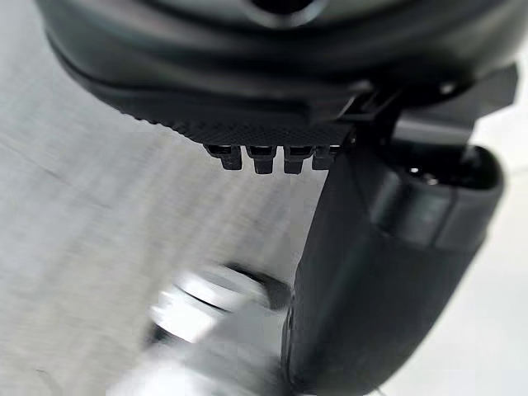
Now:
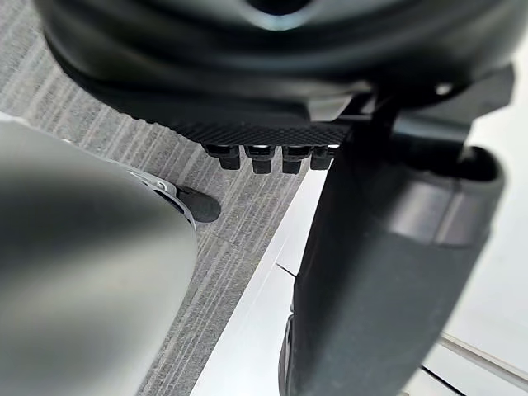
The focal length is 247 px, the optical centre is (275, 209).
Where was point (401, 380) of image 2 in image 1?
on the gripper
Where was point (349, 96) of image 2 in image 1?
on the gripper
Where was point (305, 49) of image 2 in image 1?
on the gripper
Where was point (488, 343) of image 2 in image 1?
out of view
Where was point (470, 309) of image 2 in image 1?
out of view
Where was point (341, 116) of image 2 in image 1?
on the gripper
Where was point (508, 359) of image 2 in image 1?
out of view
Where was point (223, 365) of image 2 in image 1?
out of view
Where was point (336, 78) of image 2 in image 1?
on the gripper
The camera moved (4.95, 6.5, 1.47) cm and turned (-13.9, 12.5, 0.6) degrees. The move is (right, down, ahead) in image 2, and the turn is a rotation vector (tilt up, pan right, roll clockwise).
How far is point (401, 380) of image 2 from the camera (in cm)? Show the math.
Match in image 1: it moves with the camera, so can't triangulate
Depth by eye ≈ 6.0 cm
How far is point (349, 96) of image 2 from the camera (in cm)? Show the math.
Match in image 1: it moves with the camera, so can't triangulate
Depth by eye ≈ 5.3 cm
